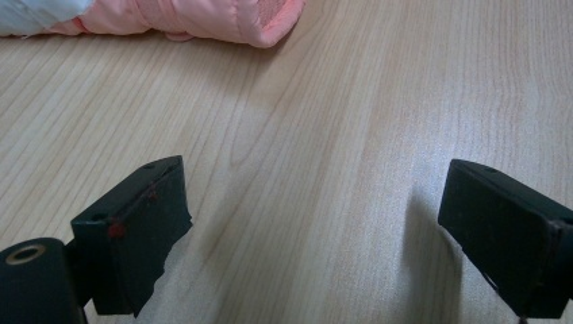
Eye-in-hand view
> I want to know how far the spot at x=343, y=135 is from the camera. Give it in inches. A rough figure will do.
Depth: 5 in.
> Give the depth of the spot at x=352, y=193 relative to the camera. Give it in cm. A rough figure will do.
Maybe 11 cm.
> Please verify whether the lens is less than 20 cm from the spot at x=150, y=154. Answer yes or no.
Yes
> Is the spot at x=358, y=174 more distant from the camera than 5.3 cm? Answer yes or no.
Yes
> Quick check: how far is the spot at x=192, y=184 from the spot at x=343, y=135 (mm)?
Around 63 mm, point to point.
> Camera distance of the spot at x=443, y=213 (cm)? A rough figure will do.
Around 10 cm.
